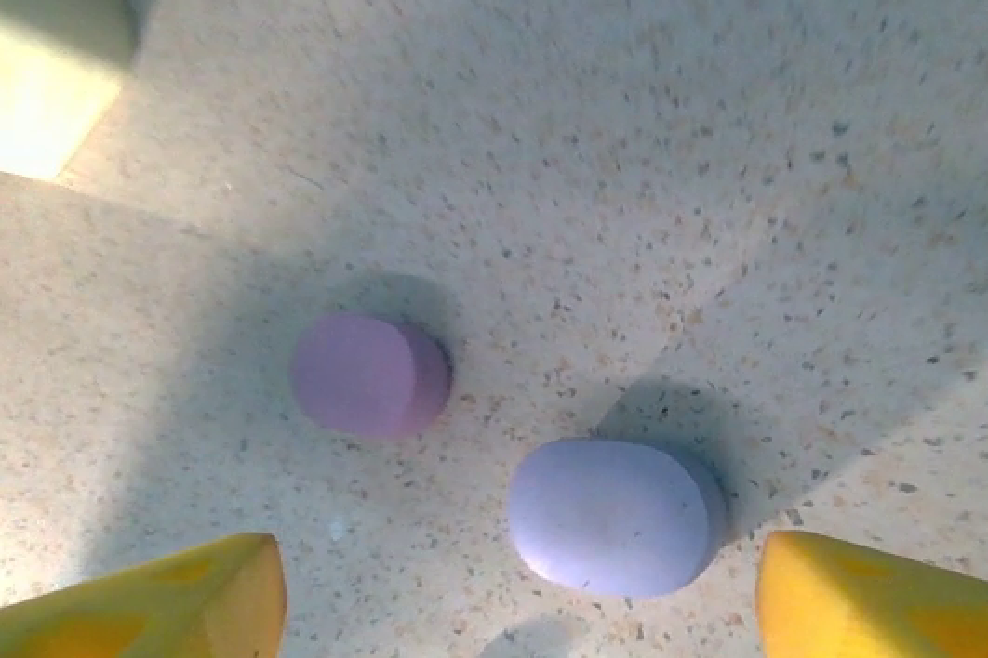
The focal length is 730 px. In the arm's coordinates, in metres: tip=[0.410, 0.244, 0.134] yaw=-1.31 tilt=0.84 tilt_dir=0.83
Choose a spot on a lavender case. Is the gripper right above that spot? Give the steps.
Lavender case: pixel (616, 513)
Where the gripper would land: (756, 510)
Gap right in the image ≈ -0.029 m
Gap up in the image ≈ 0.000 m
Image right, in the arm's axes = (cos(yaw), sin(yaw)) = (cos(-1.31), sin(-1.31)) = (0.258, -0.966)
Image up, in the arm's axes = (-sin(yaw), cos(yaw)) = (0.966, 0.258)
Move = gap right × image right + gap up × image up = -0.029 × (0.258, -0.966) + 0.000 × (0.966, 0.258) = (-0.007, 0.028) m
Target = tip + move = (0.410, 0.244) + (-0.007, 0.028) = (0.403, 0.272) m
Distance to move = √((-0.007)² + 0.028²) = 0.029 m
Lined up (within 0.02 m)? 0.029 ≥ 0.02, so no
